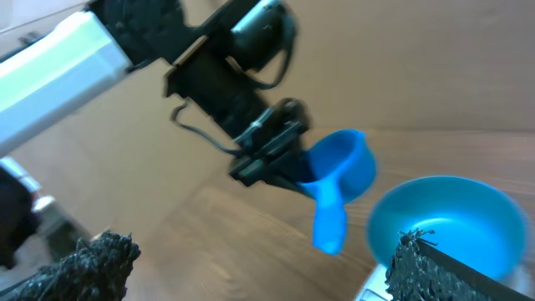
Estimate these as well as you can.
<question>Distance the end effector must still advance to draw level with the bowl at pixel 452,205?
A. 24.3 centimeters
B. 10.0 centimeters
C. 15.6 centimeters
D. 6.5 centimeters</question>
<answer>A. 24.3 centimeters</answer>
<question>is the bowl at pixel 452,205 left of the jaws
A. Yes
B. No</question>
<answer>B. No</answer>
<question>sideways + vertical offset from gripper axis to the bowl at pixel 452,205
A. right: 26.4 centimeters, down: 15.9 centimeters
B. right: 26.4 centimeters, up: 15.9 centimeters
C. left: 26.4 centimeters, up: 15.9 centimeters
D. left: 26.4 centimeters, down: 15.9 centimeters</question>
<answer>A. right: 26.4 centimeters, down: 15.9 centimeters</answer>
